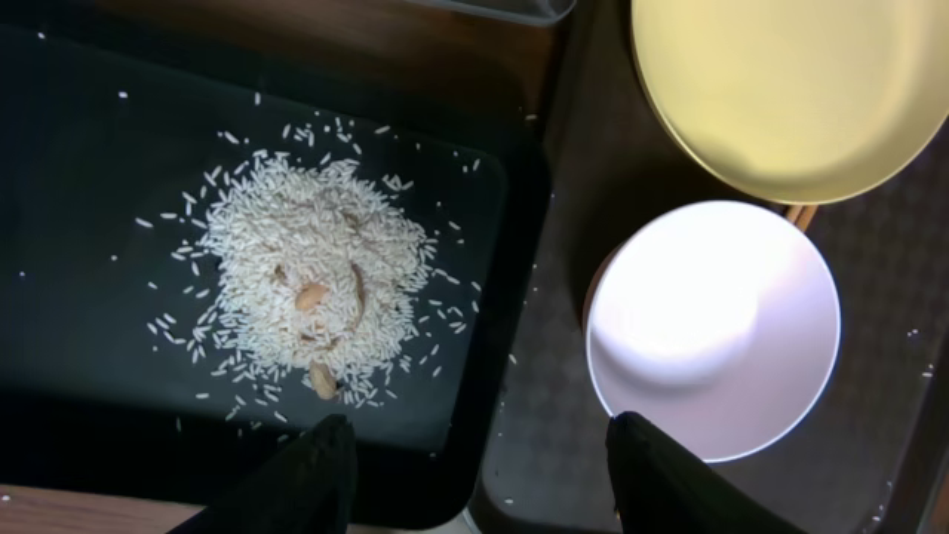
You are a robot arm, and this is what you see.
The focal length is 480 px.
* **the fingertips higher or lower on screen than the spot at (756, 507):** higher
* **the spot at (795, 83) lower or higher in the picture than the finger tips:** higher
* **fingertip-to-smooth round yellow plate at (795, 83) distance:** 0.267 m
